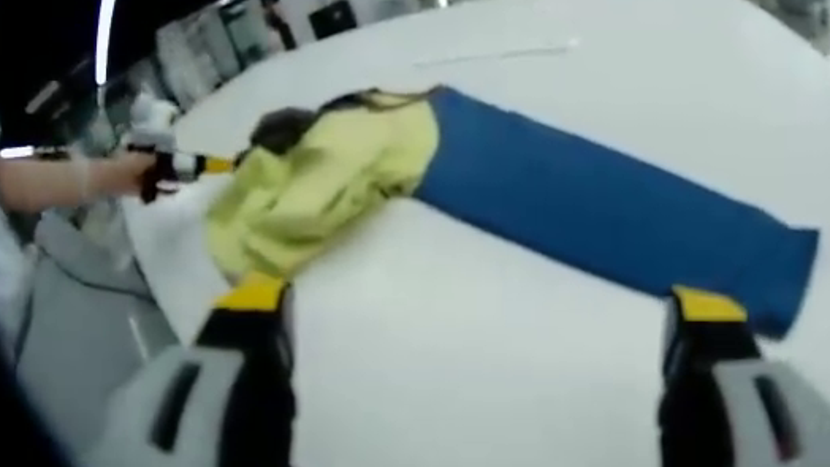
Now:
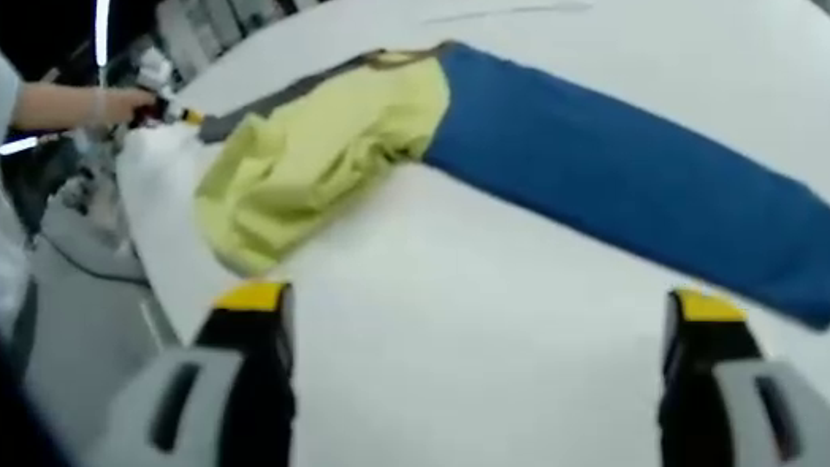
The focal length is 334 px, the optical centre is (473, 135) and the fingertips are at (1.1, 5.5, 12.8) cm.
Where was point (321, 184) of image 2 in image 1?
[324, 214]
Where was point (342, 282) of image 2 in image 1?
[344, 305]
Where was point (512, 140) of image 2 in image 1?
[494, 179]
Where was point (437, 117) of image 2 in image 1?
[428, 158]
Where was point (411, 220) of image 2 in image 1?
[405, 250]
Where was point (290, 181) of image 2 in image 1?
[295, 211]
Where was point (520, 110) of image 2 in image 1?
[502, 151]
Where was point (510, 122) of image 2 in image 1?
[493, 163]
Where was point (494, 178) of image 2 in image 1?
[481, 213]
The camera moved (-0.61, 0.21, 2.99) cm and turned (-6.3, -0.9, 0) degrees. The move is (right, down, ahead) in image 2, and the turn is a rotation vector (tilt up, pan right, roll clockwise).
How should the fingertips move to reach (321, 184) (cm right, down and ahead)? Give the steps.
Same point in image 1: (324, 214)
Lens distortion: too large to triangulate
Depth by eye ≈ 21.8 cm
Right of the camera ≈ -10.8 cm
Down from the camera ≈ 3.5 cm
From the fingertips = (right, down, depth) - fingertips = (-10.8, 3.5, 21.8) - (1.1, 5.5, 12.8) = (-11.9, -2.0, 9.0) cm
Between the fingers? no
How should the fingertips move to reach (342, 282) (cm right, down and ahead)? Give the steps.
Same point in image 1: (344, 305)
Lens distortion: too large to triangulate
Depth by eye ≈ 18.0 cm
Right of the camera ≈ -8.0 cm
Down from the camera ≈ 9.1 cm
From the fingertips = (right, down, depth) - fingertips = (-8.0, 9.1, 18.0) - (1.1, 5.5, 12.8) = (-9.1, 3.6, 5.2) cm
Between the fingers? no
